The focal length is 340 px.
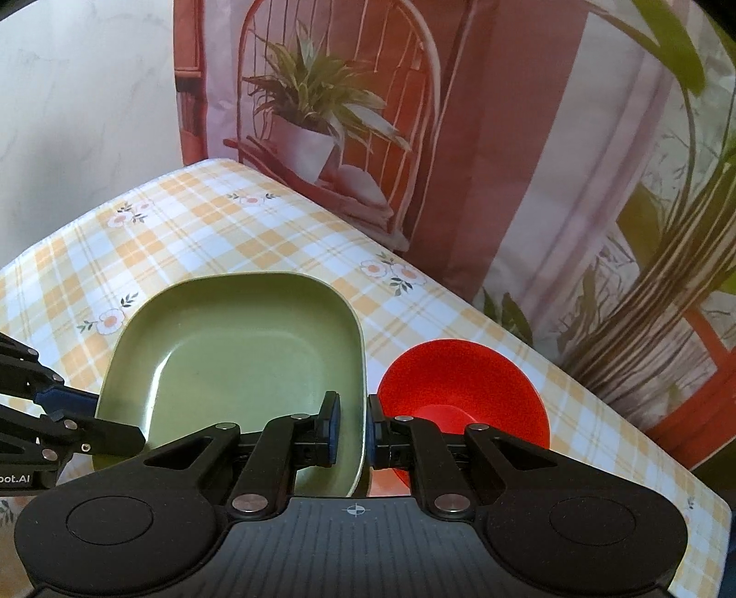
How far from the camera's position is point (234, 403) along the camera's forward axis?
163mm

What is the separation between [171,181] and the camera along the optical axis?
1.387 feet

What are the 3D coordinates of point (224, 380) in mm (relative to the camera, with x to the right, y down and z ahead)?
(-67, 31, 170)

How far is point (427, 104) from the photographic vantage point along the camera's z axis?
30.6 cm

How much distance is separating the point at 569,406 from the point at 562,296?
0.400 feet

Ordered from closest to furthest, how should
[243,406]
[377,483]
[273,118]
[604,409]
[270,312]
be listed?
[243,406], [270,312], [377,483], [604,409], [273,118]

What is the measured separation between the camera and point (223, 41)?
0.441 meters

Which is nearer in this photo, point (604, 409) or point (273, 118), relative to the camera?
point (604, 409)

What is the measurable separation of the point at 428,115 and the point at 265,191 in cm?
22.9

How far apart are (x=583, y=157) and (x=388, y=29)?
24.3 cm

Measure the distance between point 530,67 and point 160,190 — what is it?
47.0 centimetres

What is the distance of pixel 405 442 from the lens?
9.3cm

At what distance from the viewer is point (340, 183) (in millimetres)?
464

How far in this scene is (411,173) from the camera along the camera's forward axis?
378 mm

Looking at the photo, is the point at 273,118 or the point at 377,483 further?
the point at 273,118

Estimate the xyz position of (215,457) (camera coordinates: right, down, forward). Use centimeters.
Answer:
(-3.1, 3.1, 6.9)

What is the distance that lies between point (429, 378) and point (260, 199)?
0.308 m

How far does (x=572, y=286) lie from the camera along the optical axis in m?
0.303

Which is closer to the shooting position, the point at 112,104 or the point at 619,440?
the point at 619,440

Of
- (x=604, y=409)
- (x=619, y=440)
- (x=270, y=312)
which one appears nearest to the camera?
(x=270, y=312)

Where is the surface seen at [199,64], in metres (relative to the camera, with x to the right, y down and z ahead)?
(-0.320, -0.543, 0.520)

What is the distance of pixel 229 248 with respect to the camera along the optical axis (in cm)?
33.6

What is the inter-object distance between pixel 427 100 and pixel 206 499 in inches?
14.96
